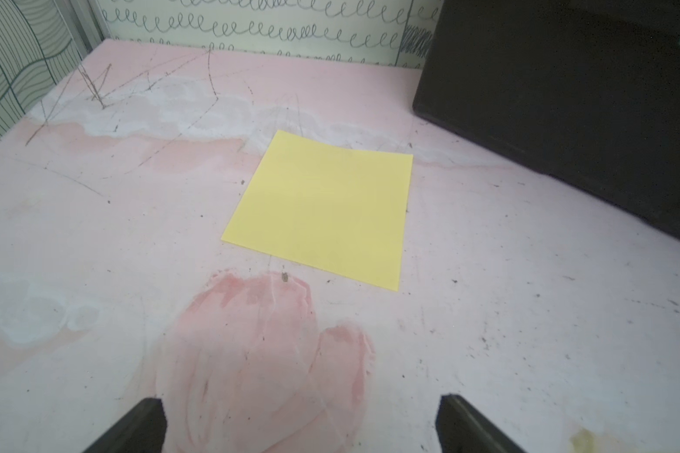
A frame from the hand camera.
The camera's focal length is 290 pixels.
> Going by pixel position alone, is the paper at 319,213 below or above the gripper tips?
The paper at 319,213 appears above the gripper tips in the frame.
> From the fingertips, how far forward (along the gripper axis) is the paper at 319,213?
5.6 inches or so.
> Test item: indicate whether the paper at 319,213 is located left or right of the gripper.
Confirmed: right.
